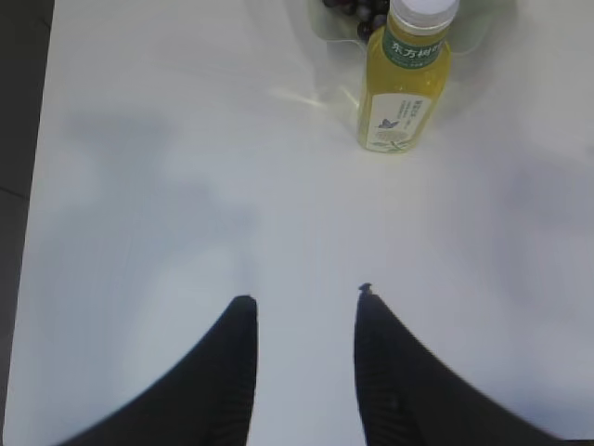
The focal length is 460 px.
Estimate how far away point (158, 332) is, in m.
0.43
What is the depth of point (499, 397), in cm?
40.3
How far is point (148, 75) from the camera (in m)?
0.50
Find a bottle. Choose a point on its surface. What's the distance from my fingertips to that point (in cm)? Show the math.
Where the fingertips would meet: pixel (306, 328), depth: about 12.0 cm
Bottle: pixel (409, 55), depth: about 30.7 cm
Ahead = object depth - fingertip depth = 30.7 - 12.0 = 18.7 cm
Right of the fingertips: about 7.3 cm
Down from the fingertips: about -13.4 cm
Distance = sqrt(ahead^2 + right^2 + down^2) = sqrt(18.7^2 + 7.3^2 + (-13.4)^2) = 24.1 cm
